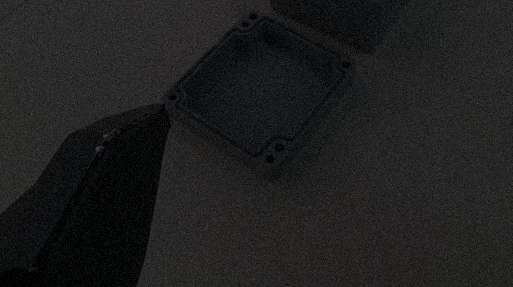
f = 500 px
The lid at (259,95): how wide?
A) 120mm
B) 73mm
B
